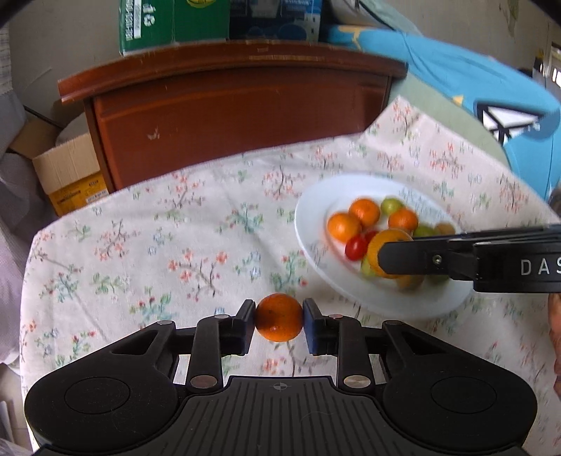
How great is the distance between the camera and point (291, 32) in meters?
0.407

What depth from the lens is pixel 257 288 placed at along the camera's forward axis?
8.34 inches

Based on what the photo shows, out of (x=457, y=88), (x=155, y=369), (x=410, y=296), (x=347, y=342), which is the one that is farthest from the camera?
(x=457, y=88)

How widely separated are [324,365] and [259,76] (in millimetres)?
305

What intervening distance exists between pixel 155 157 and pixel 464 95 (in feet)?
1.431

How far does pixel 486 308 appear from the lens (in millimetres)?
204

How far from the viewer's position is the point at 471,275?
0.276 ft

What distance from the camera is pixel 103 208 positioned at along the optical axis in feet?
0.856

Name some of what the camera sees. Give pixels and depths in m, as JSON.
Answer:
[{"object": "small orange", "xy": [278, 315], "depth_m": 0.139}, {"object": "floral cloth", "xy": [175, 228], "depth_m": 0.254}, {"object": "white plate", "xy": [315, 218], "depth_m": 0.262}, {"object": "brown wooden cabinet", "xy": [238, 116], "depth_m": 0.295}, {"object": "cardboard box", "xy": [70, 172], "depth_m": 0.311}]

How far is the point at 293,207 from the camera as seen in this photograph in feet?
0.948

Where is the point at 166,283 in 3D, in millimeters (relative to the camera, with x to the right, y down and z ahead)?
(-99, 36, 208)

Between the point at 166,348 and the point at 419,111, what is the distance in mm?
460

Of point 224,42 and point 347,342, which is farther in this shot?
point 224,42

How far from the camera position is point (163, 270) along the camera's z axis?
0.217 metres

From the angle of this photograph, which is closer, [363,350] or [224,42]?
[363,350]

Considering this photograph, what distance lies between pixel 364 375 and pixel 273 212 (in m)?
0.231

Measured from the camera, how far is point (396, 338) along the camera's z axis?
8.2 cm

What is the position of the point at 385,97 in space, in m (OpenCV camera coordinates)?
(0.182, -0.254, 0.383)
